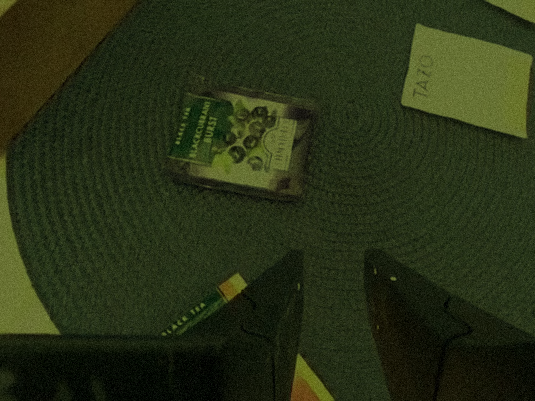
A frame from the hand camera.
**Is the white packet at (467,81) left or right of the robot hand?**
right

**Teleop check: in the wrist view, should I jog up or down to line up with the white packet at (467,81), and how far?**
up 0.050 metres

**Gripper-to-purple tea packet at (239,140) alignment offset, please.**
left 0.047 metres, up 0.018 metres

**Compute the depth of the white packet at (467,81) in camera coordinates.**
0.236 metres

